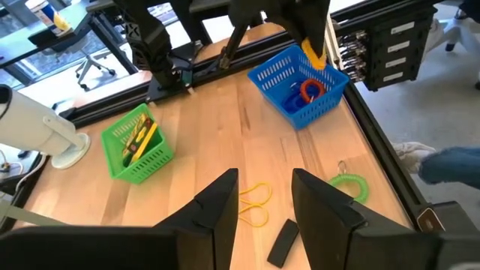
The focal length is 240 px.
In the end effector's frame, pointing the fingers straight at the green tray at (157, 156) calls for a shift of 6.5 inches left and 5.1 inches down.
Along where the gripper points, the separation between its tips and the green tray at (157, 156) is 12.2 inches.
